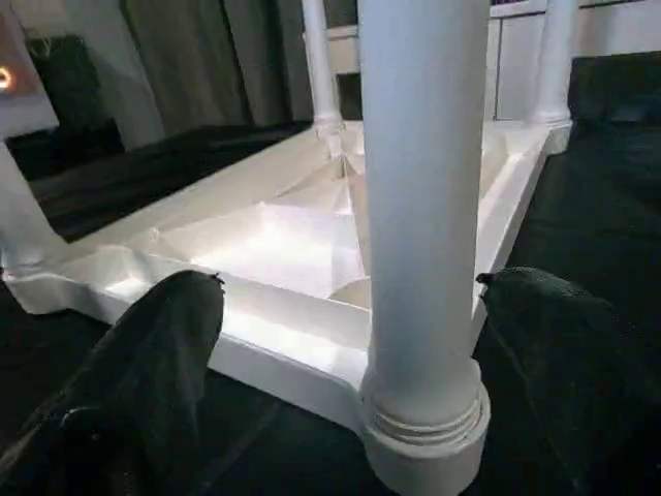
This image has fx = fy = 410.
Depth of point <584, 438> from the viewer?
6.9 centimetres
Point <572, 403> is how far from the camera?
7.2 centimetres
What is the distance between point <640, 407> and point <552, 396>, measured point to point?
1.7 centimetres
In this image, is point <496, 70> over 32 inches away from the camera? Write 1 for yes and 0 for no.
0
